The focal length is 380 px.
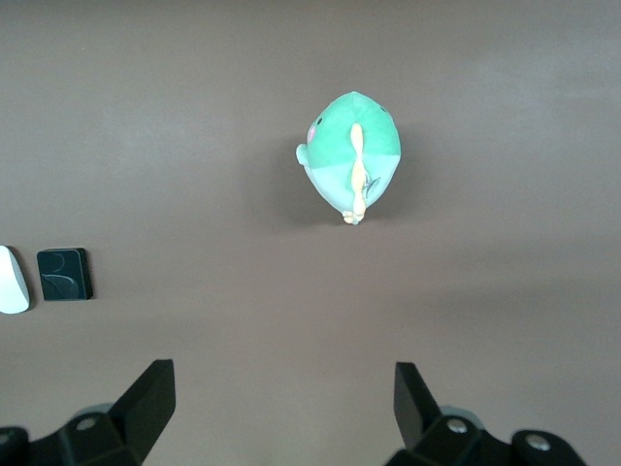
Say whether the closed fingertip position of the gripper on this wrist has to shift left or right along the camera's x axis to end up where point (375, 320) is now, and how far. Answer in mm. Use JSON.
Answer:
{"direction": "right", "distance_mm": 109}

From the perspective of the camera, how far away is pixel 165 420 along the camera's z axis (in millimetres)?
143

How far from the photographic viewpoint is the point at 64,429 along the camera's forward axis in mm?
107

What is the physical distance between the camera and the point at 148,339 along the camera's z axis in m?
0.618

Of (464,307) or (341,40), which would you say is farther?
(464,307)

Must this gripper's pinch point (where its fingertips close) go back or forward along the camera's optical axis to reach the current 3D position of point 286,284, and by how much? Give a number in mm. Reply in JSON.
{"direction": "forward", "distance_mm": 430}

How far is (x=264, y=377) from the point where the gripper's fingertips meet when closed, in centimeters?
49.4

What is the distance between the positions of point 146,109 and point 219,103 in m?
0.113

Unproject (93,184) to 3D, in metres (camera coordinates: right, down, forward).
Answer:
(-0.343, -0.077, 0.582)

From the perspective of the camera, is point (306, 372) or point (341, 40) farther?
point (306, 372)

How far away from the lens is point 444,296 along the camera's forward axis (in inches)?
23.05

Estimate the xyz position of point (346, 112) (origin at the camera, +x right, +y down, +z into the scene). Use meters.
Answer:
(0.035, -0.126, 0.387)

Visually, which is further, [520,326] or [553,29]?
[520,326]

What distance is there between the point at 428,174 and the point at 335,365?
13.24 inches

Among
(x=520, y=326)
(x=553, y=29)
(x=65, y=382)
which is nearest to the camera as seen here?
(x=553, y=29)

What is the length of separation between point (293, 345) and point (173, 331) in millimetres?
199

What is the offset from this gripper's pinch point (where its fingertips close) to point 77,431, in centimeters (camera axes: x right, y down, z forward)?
(-5.3, -0.6, -6.3)

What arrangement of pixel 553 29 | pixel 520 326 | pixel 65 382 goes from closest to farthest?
pixel 553 29, pixel 520 326, pixel 65 382

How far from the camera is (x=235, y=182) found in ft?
1.877

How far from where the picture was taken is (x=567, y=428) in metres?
0.610

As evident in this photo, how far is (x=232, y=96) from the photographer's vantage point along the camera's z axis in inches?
21.78

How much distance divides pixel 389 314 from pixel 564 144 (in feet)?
1.180

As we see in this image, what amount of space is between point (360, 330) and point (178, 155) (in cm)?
39.3

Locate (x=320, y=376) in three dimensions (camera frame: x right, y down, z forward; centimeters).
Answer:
(1.3, 23.2, 61.5)

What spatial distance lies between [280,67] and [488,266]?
17.00 inches

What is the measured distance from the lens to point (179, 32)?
54.2cm

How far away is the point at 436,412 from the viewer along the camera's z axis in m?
0.113
